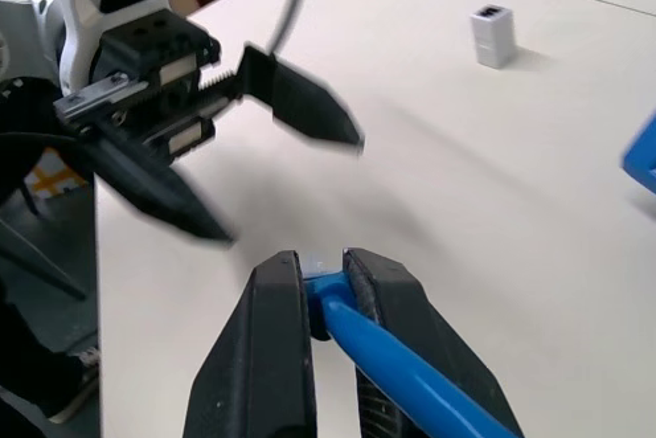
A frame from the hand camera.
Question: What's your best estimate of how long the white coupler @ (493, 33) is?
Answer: 3.9 centimetres

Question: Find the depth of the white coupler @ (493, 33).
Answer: 32.2 centimetres

